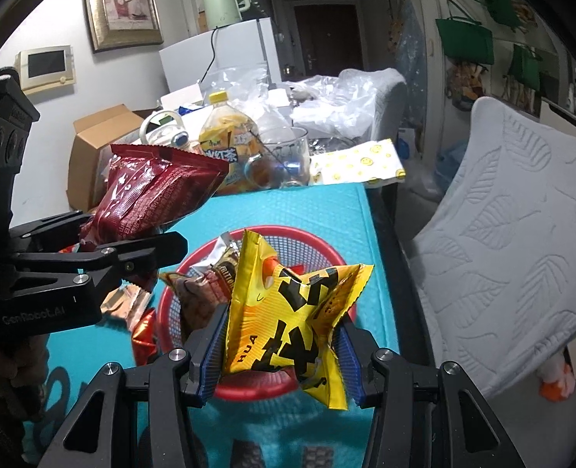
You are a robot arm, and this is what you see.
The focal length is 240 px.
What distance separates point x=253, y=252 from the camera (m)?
0.109 m
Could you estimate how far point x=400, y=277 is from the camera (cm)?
25.6 cm
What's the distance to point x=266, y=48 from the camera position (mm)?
752 mm
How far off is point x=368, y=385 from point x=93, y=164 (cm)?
62.5 cm
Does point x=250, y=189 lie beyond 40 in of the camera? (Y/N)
N
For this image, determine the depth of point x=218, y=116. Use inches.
13.4 in
